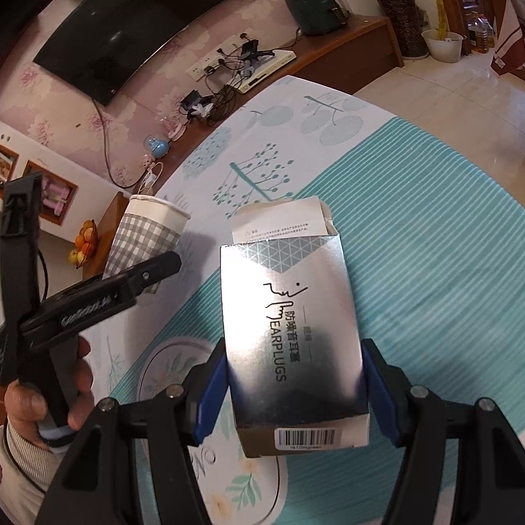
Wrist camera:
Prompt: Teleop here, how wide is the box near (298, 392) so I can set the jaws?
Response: 5.9 cm

